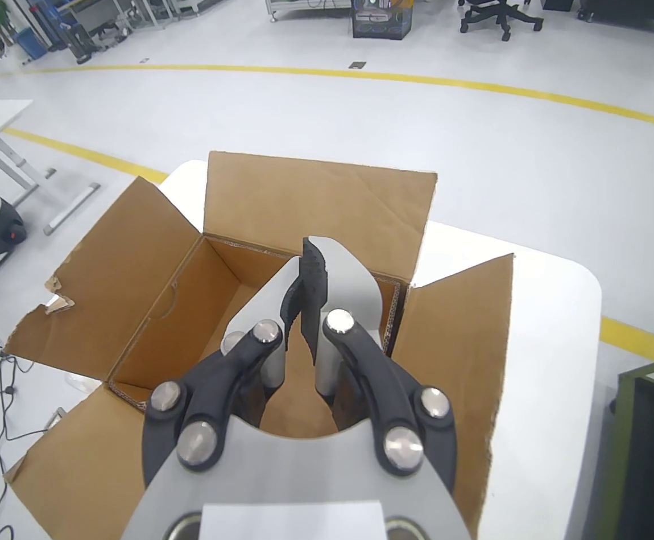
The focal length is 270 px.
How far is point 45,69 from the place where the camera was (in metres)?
3.57

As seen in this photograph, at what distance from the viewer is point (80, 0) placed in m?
3.14

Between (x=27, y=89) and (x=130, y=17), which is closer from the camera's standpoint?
(x=27, y=89)

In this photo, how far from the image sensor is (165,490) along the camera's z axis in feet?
0.17

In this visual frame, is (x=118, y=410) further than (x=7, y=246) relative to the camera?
No

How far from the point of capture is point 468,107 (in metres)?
1.68

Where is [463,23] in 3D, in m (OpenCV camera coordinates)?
(1.177, -2.098, 2.157)

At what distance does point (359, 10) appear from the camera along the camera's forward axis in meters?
2.20

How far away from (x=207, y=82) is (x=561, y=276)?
2.98 meters

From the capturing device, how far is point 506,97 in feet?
5.56

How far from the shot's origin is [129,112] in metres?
2.28

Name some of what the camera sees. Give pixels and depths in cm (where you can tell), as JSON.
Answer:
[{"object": "dark green crate", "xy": [652, 423]}, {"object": "box", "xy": [318, 195], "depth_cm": 32.9}]

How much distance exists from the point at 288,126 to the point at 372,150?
0.66 metres

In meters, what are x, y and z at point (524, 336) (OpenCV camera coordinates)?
(0.297, 0.100, 0.419)

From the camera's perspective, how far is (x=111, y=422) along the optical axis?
26.7 cm

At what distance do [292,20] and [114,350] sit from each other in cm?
385.5

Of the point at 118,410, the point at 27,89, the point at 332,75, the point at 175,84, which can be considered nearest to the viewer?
the point at 118,410

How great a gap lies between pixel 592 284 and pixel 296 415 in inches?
20.36
